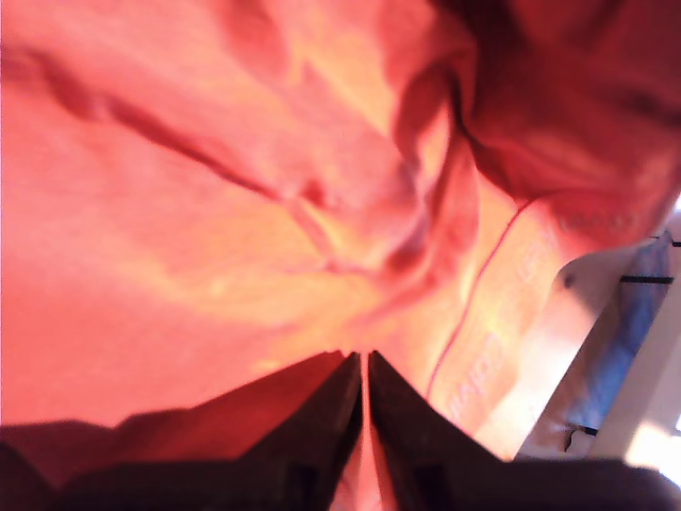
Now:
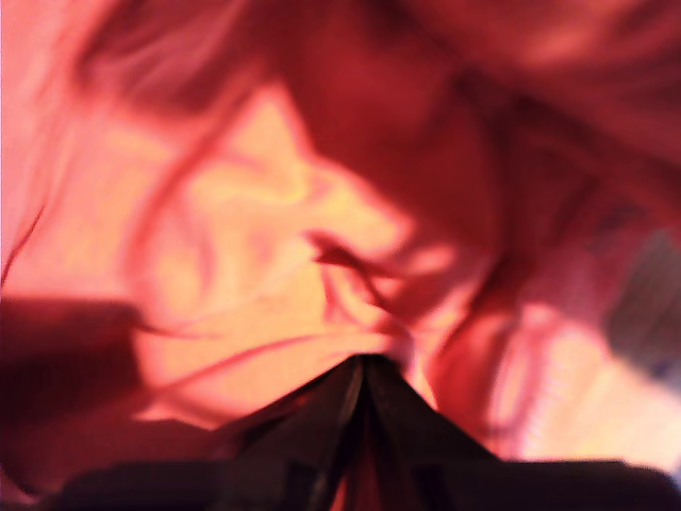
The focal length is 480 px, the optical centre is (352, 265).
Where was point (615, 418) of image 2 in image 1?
[537, 319]
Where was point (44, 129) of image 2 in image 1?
out of view
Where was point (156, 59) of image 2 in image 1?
out of view
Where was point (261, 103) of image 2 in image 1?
out of view
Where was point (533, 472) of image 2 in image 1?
on the gripper
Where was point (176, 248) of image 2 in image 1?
[226, 116]
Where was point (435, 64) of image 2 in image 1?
out of view
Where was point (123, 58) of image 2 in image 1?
out of view
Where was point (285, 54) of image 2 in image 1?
out of view
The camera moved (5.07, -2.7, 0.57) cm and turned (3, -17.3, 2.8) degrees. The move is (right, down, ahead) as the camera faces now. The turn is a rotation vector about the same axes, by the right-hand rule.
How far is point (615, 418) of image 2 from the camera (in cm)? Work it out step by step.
Same point in image 1: (537, 319)
Lens distortion: small
Without the rotation = (537, 319) rotated by (-3, 17.3, -2.8) degrees = (738, 343)
Shift in x = 738 - 615 = 123 px
Pixels from centre = 738 - 352 = 386 px
Depth = (focal length × move right - pixels from centre × move ahead) / shift = (480 × 5.07 - 386 × 0.57) / 123 = (2433.6 - 220.02) / 123 = 2213.58 / 123 = 18.0 cm
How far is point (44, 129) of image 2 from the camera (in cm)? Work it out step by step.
Same point in image 1: out of view, so can't triangulate
Depth ≈ 11.4 cm
